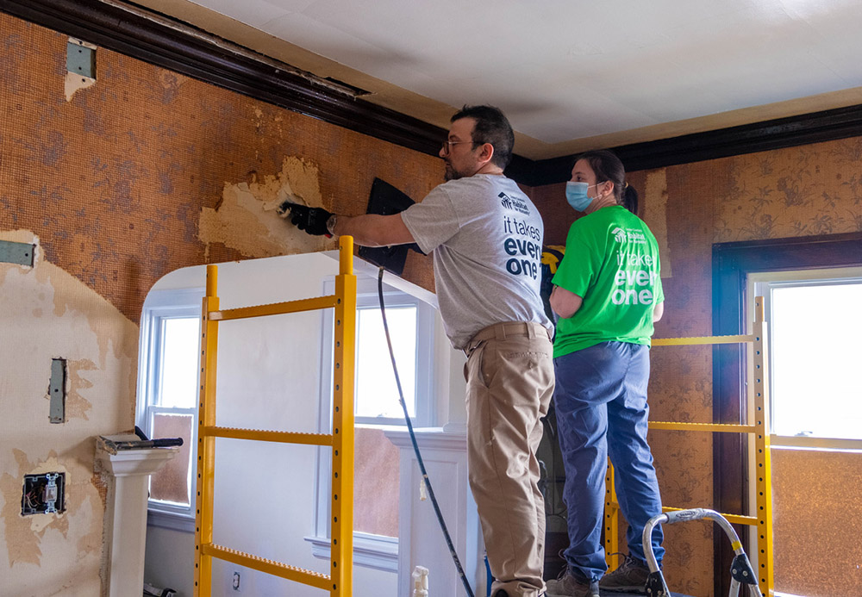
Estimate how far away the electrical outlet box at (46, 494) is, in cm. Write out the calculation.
Edges: (22, 494), (65, 494)
Real span ≈ 12.0 cm
Span in pixels = 65 - 22 = 43 px
Focal length ≈ 760 px
Distance from the camera = focal length · real span / span in pixels = 760 · 12.0 / 43 = 212.1 cm
